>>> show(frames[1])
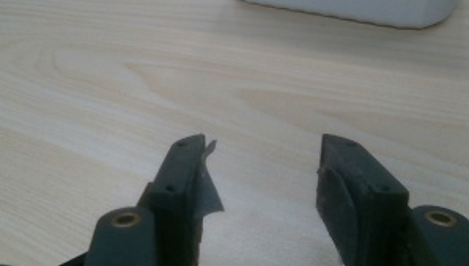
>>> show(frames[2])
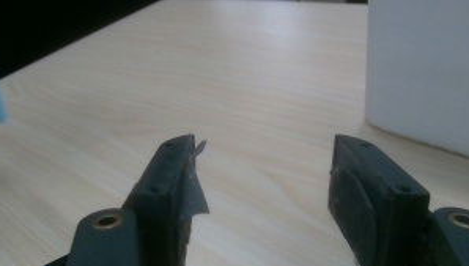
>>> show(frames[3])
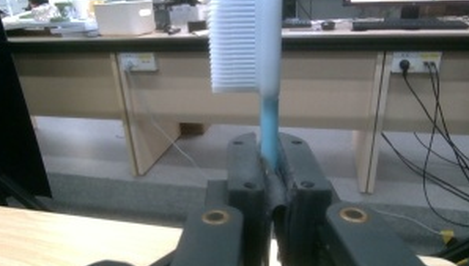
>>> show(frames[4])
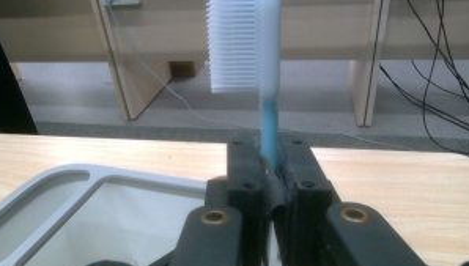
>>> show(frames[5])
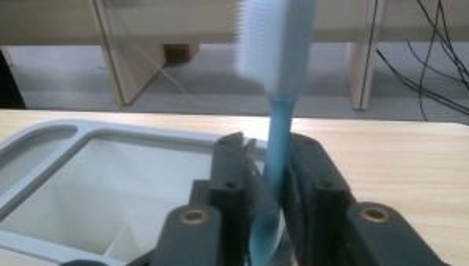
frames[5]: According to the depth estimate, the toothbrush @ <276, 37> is 7.4 cm from the camera.
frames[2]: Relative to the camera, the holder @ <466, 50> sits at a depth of 18.4 cm.
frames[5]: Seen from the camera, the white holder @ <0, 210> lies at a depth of 12.8 cm.
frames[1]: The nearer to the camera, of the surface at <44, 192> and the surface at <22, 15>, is the surface at <44, 192>.
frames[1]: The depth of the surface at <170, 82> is 20.8 cm.
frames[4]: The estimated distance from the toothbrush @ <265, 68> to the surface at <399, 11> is 144.0 cm.
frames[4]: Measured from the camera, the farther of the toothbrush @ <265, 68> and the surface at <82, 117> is the surface at <82, 117>.
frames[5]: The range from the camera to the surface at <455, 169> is 30.2 cm.
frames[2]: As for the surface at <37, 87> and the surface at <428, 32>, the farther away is the surface at <37, 87>.
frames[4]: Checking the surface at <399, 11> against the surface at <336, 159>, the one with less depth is the surface at <336, 159>.
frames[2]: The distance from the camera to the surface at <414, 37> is 19.8 cm.
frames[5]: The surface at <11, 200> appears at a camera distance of 13.3 cm.
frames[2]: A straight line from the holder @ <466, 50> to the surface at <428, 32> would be 2.2 cm long.
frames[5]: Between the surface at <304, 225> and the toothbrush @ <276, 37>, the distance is 4.2 cm.
